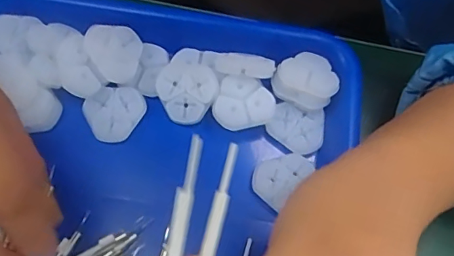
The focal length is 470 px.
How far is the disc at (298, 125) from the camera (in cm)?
29.5
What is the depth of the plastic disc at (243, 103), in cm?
28.9
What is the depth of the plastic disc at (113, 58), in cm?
29.2
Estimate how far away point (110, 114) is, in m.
0.289
